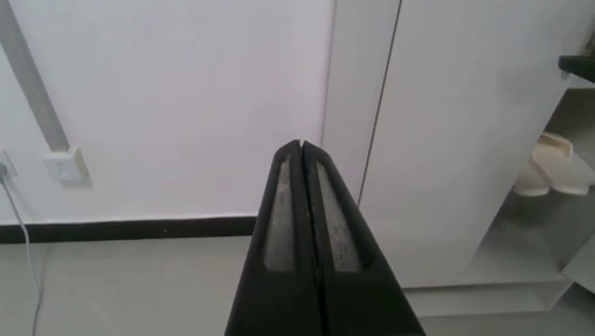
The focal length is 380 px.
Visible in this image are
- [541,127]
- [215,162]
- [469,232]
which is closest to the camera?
[541,127]

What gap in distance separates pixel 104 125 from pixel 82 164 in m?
0.107

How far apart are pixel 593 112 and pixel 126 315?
0.966 m

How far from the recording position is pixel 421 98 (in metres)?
0.443

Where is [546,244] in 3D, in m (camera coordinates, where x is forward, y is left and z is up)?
(0.801, -0.505, -0.156)

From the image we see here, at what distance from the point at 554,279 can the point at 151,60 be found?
85.6 cm

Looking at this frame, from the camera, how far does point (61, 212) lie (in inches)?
31.69

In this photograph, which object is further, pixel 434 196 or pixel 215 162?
pixel 215 162

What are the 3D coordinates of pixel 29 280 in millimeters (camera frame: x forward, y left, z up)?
(786, 598, -250)

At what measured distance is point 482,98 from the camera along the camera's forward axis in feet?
1.504

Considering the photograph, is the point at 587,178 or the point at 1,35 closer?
the point at 1,35

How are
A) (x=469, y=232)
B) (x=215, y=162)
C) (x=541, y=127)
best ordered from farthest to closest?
(x=215, y=162) > (x=469, y=232) > (x=541, y=127)

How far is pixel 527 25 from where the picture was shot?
407mm

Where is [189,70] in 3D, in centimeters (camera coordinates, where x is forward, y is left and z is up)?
(64.9, 19.1, 17.0)

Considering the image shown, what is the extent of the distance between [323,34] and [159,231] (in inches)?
22.44

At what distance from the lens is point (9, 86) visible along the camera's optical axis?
615mm

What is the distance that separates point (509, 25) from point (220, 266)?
70.4cm

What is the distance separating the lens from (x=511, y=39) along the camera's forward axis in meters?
0.414

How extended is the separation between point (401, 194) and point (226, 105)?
35.5cm

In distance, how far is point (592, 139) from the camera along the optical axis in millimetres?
697

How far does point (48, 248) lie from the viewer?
2.750ft

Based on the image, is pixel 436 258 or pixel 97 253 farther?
pixel 97 253

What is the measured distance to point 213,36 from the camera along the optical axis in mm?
620
